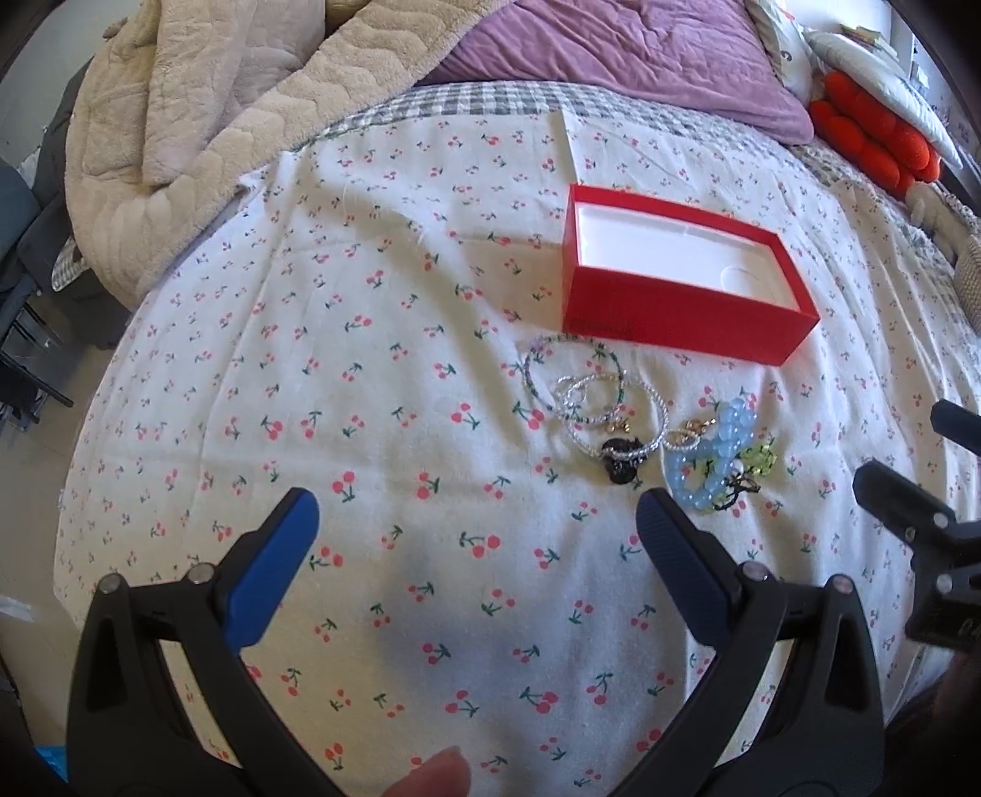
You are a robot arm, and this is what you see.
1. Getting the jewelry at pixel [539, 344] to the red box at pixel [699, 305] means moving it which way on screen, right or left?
right
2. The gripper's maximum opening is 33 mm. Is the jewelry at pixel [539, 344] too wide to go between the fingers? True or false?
true
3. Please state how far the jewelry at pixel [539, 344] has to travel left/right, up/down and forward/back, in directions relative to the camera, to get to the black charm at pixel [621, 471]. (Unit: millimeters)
37 mm to the right, 70 mm down, 42 mm back
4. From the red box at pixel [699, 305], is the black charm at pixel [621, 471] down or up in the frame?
down
